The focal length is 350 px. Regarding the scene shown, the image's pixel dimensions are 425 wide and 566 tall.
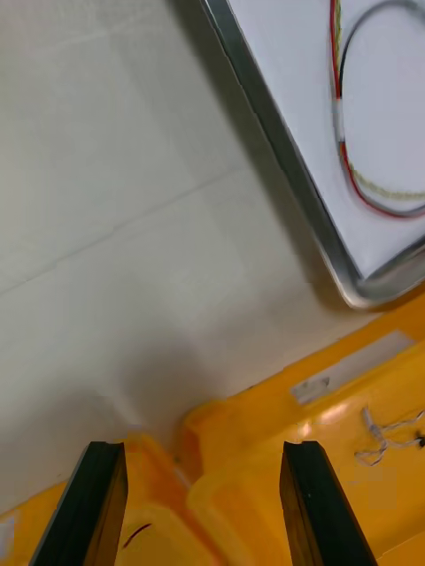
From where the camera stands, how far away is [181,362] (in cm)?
25.6

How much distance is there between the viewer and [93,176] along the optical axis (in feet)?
0.665

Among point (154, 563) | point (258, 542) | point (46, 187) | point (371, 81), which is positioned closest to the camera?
point (46, 187)

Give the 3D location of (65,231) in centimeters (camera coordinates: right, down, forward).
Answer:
(-8.4, -3.1, 21.0)

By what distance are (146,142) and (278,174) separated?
0.282ft

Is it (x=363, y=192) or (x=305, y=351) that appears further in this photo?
(x=305, y=351)

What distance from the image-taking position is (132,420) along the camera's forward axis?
0.264 metres

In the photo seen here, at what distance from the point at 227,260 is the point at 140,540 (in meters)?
0.266

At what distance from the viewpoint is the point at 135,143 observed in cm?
20.2

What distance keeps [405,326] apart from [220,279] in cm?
14.6

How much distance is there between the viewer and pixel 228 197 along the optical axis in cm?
22.5

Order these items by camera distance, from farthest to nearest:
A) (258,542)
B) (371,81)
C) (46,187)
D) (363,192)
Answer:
(258,542) > (363,192) > (371,81) > (46,187)

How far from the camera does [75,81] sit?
0.185m

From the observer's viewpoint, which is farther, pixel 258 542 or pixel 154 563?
pixel 154 563

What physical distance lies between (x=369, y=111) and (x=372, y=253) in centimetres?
9.8

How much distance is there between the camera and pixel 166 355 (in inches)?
9.93

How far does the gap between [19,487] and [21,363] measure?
0.111 m

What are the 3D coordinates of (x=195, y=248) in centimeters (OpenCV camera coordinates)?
(-0.6, -2.2, 23.1)

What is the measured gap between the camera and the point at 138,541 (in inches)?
12.13

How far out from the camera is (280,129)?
0.211 meters

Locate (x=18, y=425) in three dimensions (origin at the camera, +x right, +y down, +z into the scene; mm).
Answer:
(-133, 102, 247)

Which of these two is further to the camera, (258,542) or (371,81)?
(258,542)

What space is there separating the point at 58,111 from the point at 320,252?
183 mm
